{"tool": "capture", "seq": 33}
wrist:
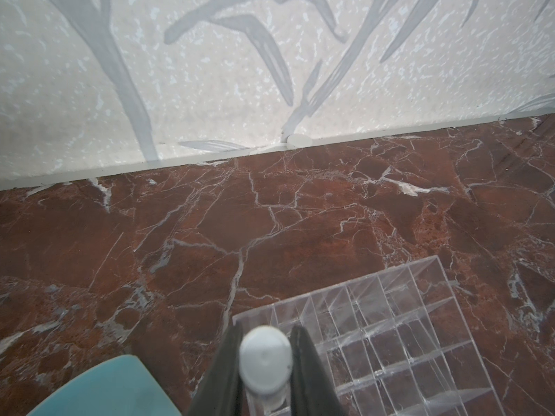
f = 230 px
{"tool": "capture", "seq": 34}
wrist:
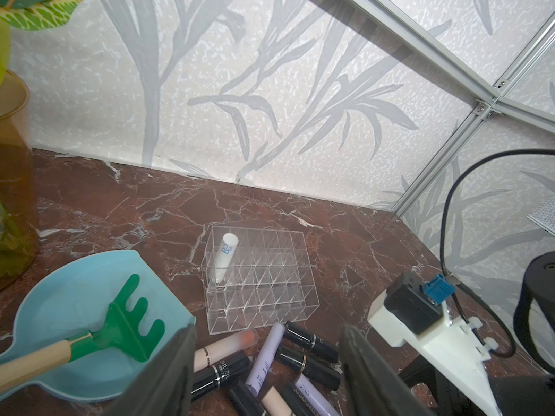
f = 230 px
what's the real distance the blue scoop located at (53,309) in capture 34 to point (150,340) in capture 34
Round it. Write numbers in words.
Ten centimetres
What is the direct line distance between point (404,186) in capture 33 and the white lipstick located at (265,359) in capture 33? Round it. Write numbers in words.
Thirty centimetres
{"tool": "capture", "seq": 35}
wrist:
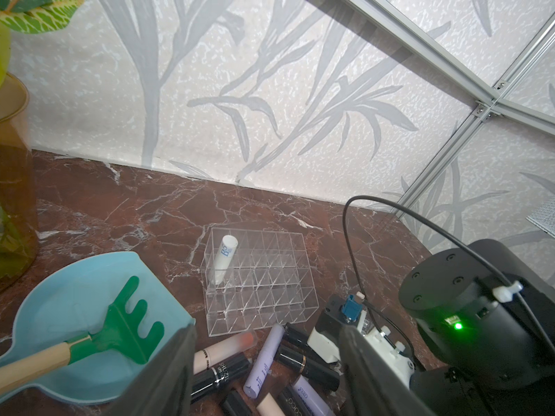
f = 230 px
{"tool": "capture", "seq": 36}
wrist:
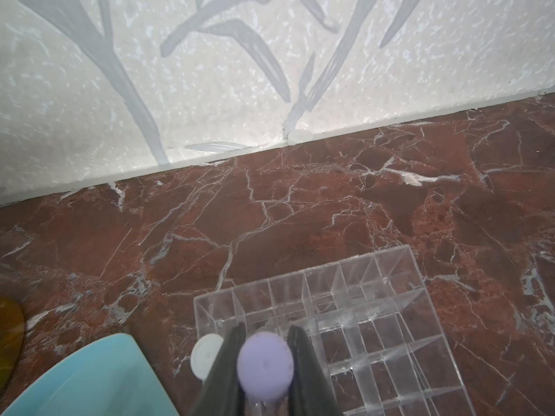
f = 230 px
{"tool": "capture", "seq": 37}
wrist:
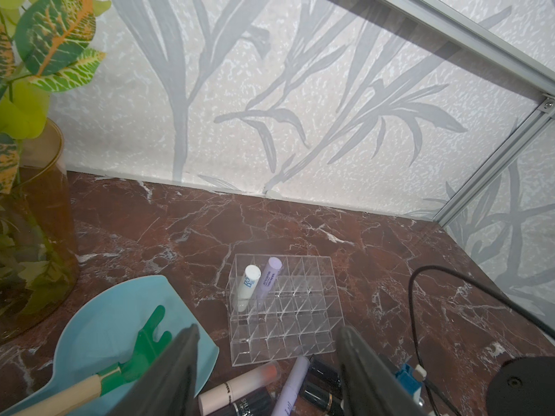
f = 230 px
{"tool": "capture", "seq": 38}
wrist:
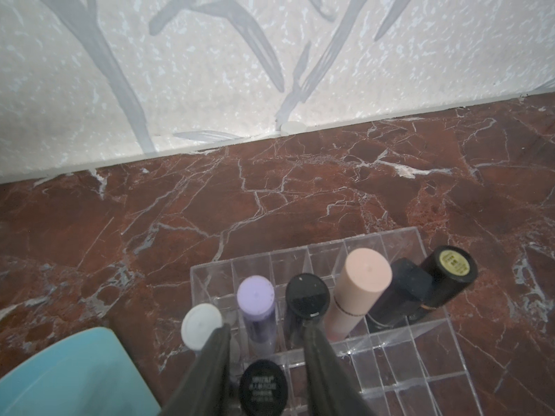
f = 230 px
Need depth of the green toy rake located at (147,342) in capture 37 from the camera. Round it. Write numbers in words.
Twenty-five centimetres
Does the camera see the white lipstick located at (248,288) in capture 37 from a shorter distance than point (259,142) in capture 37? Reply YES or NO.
YES
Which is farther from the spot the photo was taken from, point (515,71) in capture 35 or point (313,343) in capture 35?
Point (515,71) in capture 35
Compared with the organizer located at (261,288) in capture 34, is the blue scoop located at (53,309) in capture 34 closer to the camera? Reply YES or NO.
YES
